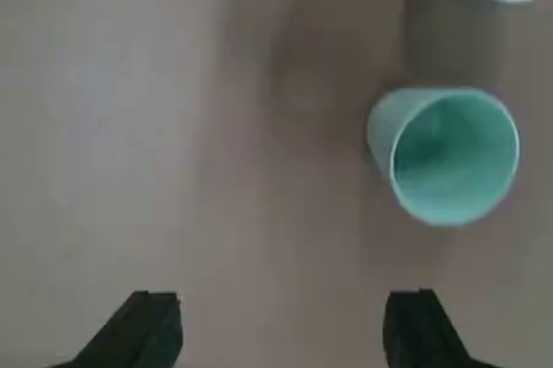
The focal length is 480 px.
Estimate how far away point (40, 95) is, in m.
0.289
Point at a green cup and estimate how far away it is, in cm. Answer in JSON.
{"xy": [447, 154], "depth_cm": 32.5}
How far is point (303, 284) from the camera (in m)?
0.356
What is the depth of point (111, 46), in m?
0.290
